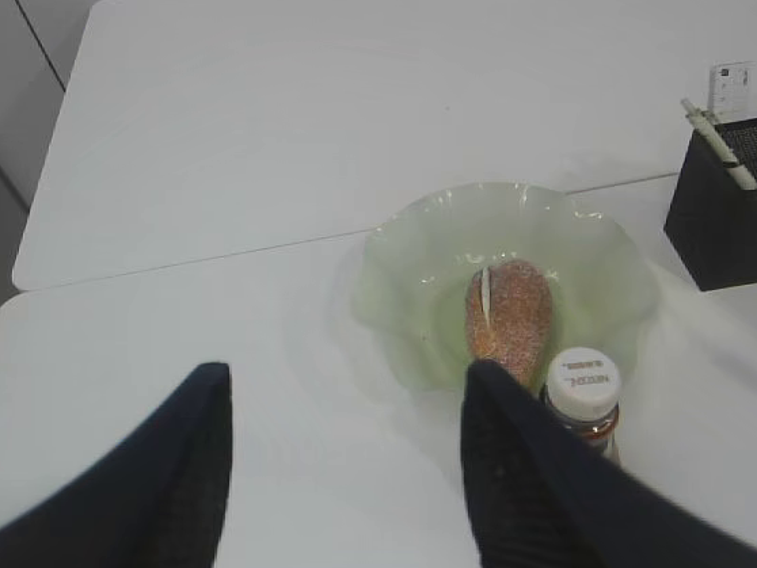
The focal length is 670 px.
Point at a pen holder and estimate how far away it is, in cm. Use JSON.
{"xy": [716, 221], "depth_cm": 49.2}
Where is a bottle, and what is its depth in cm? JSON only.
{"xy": [581, 391], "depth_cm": 30.9}
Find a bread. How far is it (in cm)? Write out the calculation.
Location: (514, 335)
Endpoints: (467, 323), (550, 323)
Apparent span = 550 − 467 = 83 px
True span ≈ 5.6 cm
Distance from the camera = focal length × true span / apparent span = 670 × 5.6 / 83 = 45.2 cm
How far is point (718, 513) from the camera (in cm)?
41.4
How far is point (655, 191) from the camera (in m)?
0.61
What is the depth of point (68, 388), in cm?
55.8
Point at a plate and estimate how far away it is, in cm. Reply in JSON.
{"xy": [421, 258], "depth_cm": 56.6}
